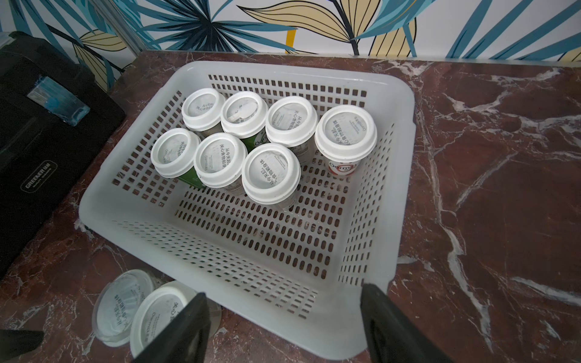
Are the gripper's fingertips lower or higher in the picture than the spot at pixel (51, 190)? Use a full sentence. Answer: In the picture, the gripper's fingertips appear lower than the spot at pixel (51, 190).
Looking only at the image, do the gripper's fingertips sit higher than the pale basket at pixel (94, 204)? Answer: No.
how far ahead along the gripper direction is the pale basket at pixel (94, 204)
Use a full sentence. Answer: The gripper's remaining advance to be level with the pale basket is 14.5 cm.
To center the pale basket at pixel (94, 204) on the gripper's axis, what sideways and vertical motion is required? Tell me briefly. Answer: Shift 23.5 cm to the left and 5.0 cm down.
